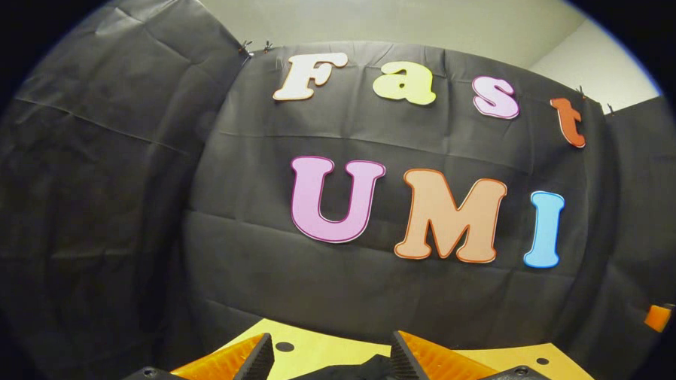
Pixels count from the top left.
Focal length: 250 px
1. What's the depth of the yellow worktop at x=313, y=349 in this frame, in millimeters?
503
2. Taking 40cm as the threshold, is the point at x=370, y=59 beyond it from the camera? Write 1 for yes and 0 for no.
1
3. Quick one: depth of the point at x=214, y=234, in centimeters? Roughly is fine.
78
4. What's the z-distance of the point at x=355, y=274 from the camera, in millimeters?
669
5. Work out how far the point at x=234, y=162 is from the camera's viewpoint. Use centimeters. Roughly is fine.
87
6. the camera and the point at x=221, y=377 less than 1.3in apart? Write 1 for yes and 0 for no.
0
